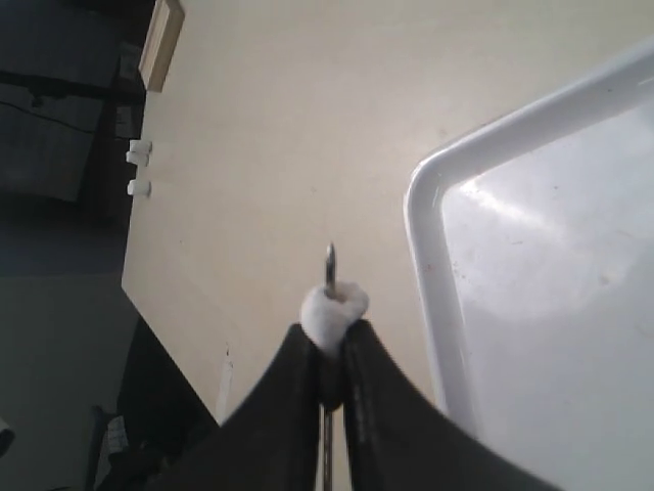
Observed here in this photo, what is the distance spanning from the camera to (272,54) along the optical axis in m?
0.43

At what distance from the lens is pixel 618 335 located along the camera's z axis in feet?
0.64

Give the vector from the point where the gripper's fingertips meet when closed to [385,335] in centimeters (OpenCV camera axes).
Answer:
(3.4, 3.2, 18.1)

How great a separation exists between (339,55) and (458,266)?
181 millimetres

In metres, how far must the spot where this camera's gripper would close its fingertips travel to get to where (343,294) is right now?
0.02

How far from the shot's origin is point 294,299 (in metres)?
0.38

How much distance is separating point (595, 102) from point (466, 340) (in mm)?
121

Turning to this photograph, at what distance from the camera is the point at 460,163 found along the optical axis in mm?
257

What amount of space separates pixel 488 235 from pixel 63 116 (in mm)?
1646

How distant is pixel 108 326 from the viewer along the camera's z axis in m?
1.41

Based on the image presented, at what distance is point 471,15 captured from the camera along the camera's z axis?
0.870 ft

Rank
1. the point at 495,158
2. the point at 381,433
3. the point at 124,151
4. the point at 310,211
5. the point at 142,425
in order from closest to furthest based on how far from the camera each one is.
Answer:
the point at 381,433 → the point at 495,158 → the point at 310,211 → the point at 142,425 → the point at 124,151

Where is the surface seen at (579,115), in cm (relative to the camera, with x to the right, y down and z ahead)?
(10.6, -4.6, 21.2)

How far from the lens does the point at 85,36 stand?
158.5 centimetres

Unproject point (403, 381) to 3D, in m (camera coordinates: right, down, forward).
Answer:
(0.013, 0.027, 0.088)

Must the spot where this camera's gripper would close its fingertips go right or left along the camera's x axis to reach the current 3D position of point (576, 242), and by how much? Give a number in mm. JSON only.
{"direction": "right", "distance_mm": 103}

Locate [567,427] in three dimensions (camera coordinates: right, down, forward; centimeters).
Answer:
(9.9, 8.3, 20.8)

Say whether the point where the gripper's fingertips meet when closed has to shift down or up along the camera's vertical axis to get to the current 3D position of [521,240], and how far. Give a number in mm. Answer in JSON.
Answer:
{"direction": "up", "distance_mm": 26}

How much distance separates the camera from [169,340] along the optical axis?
23.42 inches

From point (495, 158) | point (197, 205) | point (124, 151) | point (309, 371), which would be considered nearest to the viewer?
point (309, 371)

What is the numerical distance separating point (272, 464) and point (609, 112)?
199mm

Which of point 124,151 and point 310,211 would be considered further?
point 124,151

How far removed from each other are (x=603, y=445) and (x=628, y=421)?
1.5cm

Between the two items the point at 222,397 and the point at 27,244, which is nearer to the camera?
the point at 222,397

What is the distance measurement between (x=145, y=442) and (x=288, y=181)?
0.71m

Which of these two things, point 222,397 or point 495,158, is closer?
point 495,158

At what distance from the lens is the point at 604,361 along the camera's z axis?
199 millimetres
